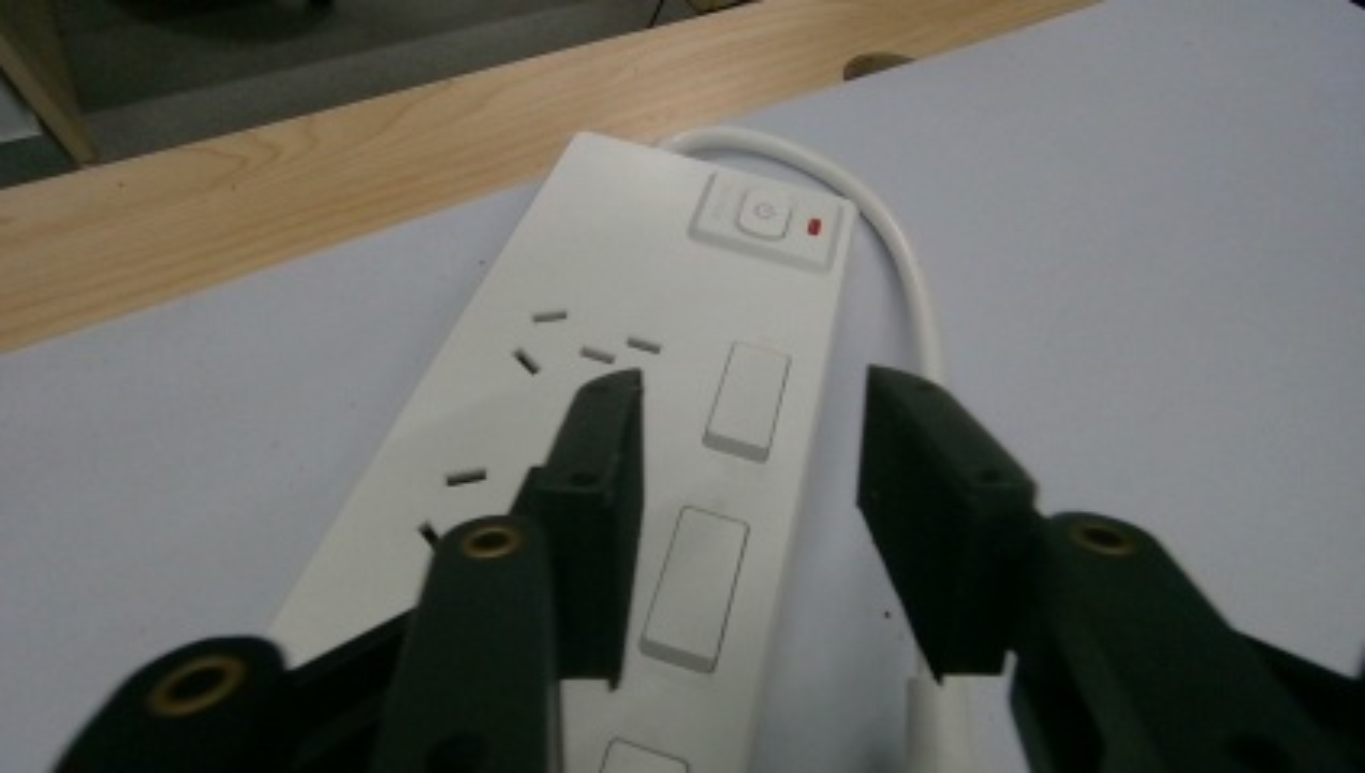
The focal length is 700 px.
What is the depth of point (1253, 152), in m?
0.276
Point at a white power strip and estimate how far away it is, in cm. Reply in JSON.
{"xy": [664, 275], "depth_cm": 17.5}
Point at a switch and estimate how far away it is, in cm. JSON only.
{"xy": [684, 629], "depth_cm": 12.6}
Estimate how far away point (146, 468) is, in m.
0.162
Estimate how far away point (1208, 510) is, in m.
0.181
